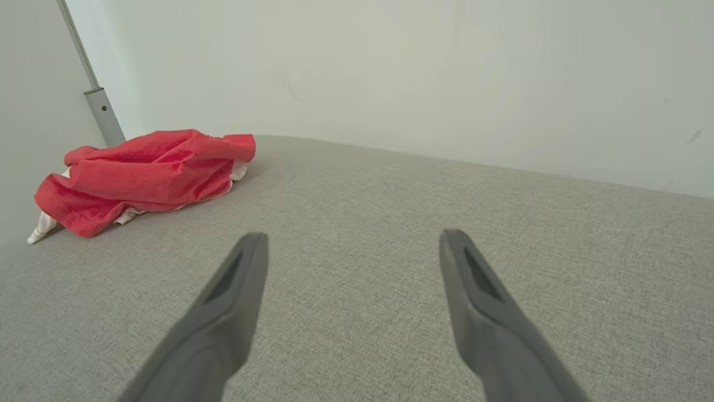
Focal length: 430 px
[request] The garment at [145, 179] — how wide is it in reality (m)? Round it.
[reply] Approximately 0.07 m.
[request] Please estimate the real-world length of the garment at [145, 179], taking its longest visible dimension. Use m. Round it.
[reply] Approximately 0.21 m.
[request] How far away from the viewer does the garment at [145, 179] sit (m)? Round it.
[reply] Approximately 0.38 m.
